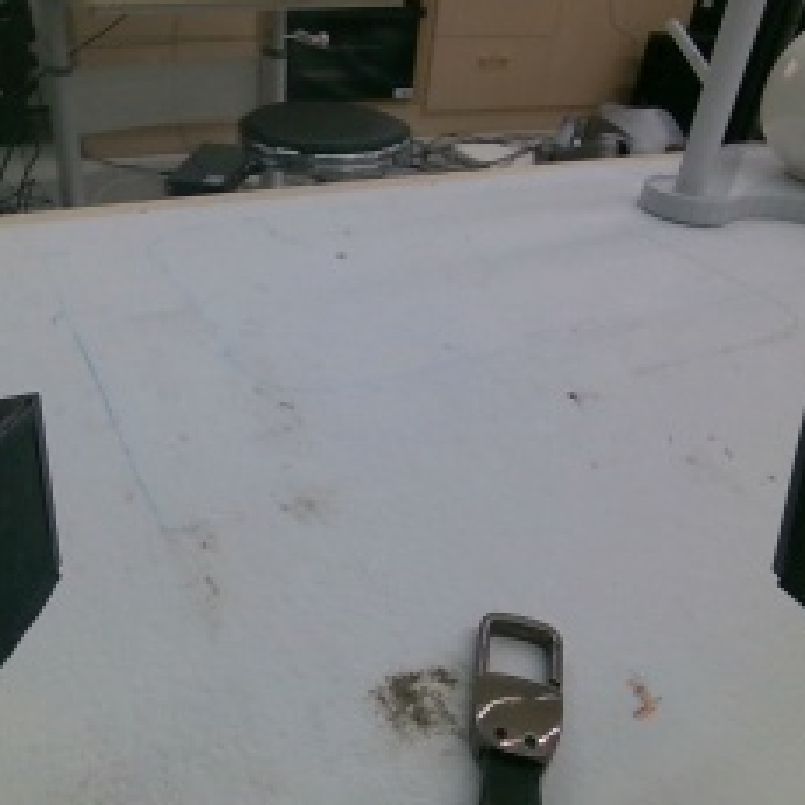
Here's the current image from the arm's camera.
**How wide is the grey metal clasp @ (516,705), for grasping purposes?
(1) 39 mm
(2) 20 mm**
(2)

